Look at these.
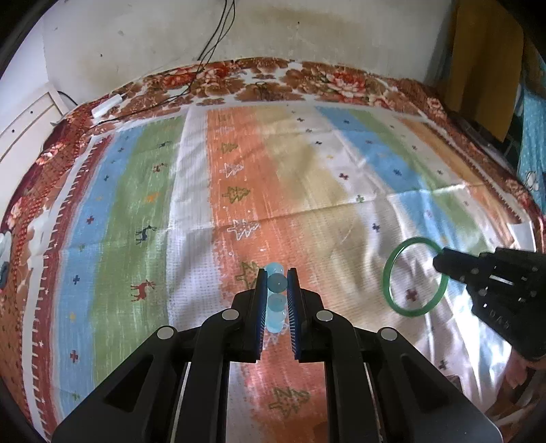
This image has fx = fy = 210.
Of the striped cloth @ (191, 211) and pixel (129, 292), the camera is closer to pixel (129, 292).
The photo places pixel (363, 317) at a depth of 0.21 m.
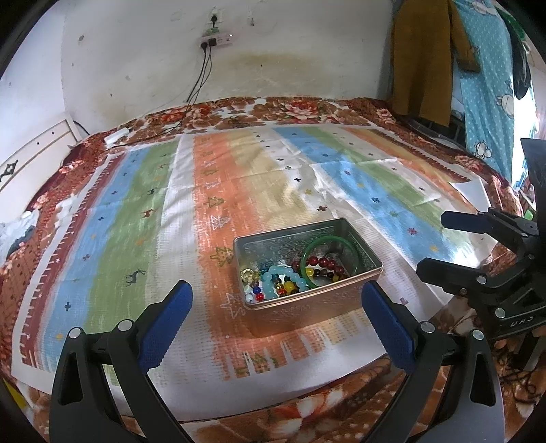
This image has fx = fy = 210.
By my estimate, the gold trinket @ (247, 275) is 0.26 m from the camera.
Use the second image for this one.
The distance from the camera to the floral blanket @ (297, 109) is 0.97 m.
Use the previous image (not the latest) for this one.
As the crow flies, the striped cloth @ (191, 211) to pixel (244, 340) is 0.25 m.
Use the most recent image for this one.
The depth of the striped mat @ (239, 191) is 0.42 m.
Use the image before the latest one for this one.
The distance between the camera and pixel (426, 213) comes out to 0.32 m.
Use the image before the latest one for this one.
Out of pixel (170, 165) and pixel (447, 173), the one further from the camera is pixel (447, 173).
